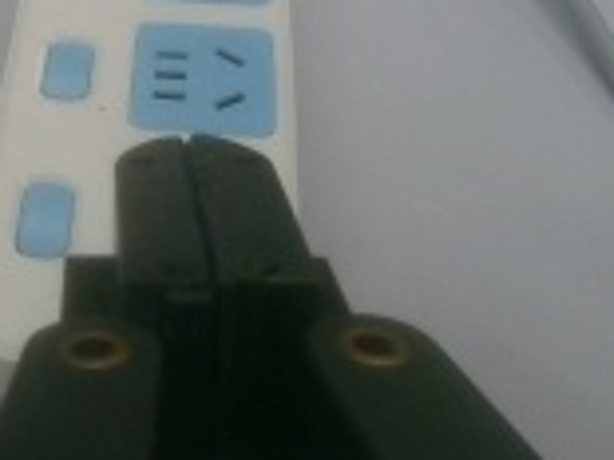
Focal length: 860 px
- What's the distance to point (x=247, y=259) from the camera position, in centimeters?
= 8.7
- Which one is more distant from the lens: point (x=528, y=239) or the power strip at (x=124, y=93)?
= point (x=528, y=239)
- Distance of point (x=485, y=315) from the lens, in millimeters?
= 225
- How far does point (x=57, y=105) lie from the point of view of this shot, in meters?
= 0.196
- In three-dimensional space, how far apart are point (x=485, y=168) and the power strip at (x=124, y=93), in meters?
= 0.101
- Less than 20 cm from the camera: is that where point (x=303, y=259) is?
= yes
